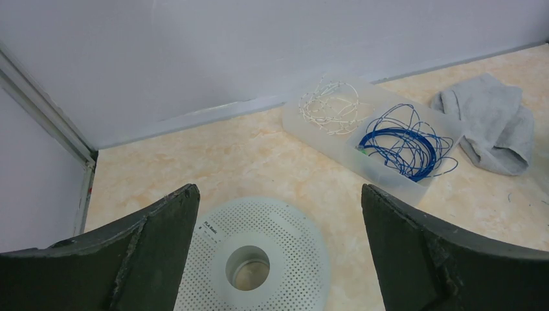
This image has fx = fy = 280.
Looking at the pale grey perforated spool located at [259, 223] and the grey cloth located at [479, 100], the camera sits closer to the pale grey perforated spool.
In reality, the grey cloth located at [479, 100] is 0.140 metres wide.
